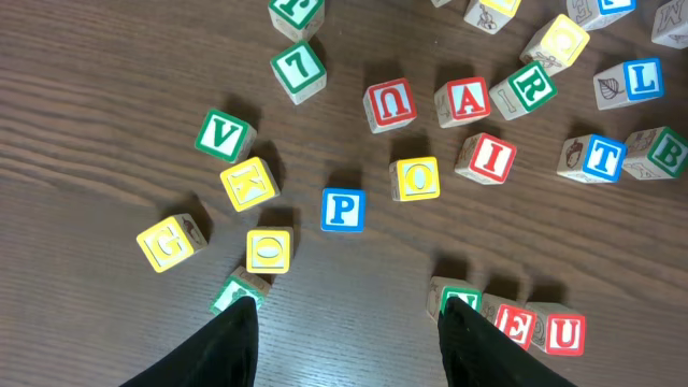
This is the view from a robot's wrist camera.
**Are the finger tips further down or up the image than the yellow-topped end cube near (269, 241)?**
down

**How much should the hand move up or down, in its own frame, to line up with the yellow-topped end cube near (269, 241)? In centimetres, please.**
down: 6.5 centimetres

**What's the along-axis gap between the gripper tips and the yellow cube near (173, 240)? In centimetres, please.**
13.0 centimetres

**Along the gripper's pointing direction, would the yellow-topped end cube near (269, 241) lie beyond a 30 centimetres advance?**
no

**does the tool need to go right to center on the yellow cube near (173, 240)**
no

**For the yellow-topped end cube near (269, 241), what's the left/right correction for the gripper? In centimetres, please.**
left: 5.3 centimetres

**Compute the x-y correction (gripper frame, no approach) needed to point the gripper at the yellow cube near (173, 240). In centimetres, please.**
left: 11.8 centimetres and down: 6.2 centimetres

